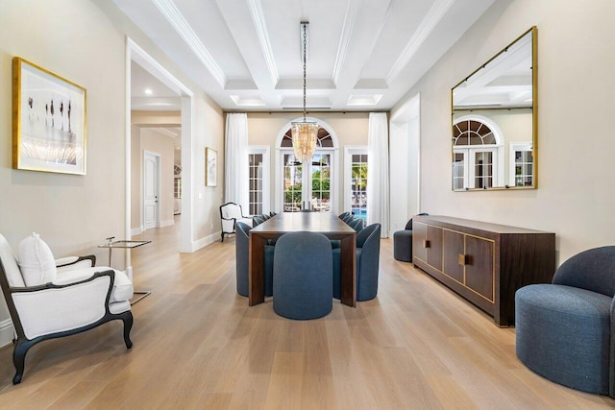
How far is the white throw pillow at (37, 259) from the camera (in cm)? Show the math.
Opposite edges: (34, 232), (34, 286)
Physical span ≈ 32.3 cm
Apparent span = 286 − 232 = 54 px
Focal length ≈ 290 px
Distance from the camera = focal length × physical span ÷ apparent span = 290 × 32.3 ÷ 54 = 173.5 cm
